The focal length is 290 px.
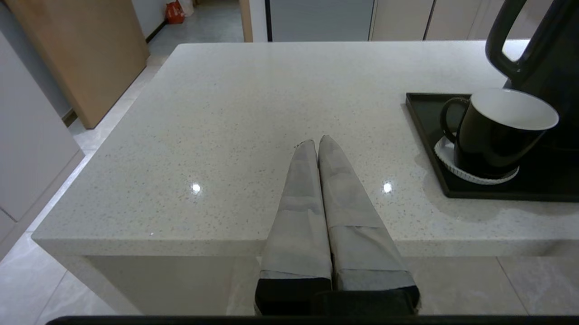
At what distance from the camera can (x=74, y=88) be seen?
1480 millimetres

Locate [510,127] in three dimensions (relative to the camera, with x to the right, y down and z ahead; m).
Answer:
(0.240, -0.040, 0.311)

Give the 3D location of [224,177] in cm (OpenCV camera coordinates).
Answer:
(-8.6, 1.7, 39.7)

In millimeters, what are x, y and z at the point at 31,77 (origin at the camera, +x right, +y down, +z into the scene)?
(-1030, -350, 1169)

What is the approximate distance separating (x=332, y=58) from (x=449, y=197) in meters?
0.44

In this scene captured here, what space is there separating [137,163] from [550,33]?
1.866ft

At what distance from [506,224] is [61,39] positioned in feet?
6.10

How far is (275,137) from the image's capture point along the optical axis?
46.1cm

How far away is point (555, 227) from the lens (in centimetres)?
33.5

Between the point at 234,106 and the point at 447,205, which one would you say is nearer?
the point at 447,205

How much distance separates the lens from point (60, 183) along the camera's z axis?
1.30 meters

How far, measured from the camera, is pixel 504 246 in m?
0.33

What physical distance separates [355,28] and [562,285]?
1.50m

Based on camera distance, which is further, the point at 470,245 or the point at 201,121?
the point at 201,121

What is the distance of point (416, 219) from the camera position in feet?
1.14

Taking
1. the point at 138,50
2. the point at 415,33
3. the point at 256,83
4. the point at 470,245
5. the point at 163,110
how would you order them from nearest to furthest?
the point at 470,245, the point at 163,110, the point at 256,83, the point at 415,33, the point at 138,50

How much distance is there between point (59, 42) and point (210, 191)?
155.6 centimetres

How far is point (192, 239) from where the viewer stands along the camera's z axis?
32.8cm

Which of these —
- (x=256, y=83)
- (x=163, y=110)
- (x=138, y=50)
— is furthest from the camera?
(x=138, y=50)

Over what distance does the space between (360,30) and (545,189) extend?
5.120ft

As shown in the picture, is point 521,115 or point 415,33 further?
point 415,33

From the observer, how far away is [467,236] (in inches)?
12.92

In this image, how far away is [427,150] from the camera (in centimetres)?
42.7
